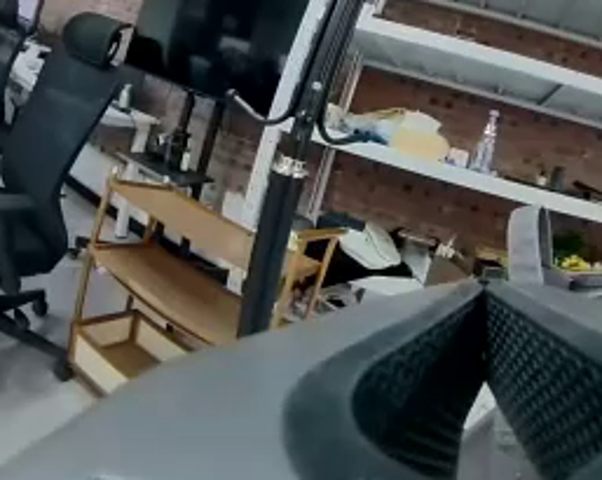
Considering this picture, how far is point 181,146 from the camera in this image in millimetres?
1733

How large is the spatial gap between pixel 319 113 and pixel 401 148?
68.8 cm

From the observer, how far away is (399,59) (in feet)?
4.51

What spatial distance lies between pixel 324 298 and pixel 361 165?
78.8 centimetres

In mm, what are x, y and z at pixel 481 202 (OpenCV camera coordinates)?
(830, -143, 1553)

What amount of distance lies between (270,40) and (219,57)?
0.28 m

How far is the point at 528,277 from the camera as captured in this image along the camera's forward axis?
0.518 feet

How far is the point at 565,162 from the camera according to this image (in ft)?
4.36

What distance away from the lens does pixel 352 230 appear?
1.35 meters

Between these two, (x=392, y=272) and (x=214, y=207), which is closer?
(x=392, y=272)

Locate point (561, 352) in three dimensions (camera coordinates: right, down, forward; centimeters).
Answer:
(5.7, 3.2, 7.2)

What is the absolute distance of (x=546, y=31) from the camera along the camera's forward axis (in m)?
1.18

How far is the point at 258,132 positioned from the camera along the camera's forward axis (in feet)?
6.57

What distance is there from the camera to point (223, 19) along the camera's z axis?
1.56 m

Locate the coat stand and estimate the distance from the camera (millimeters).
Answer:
[340, 22], 451 millimeters

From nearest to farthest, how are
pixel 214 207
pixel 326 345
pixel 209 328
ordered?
pixel 326 345 < pixel 209 328 < pixel 214 207

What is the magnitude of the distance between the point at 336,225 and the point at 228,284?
0.46 m

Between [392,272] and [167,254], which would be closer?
[392,272]
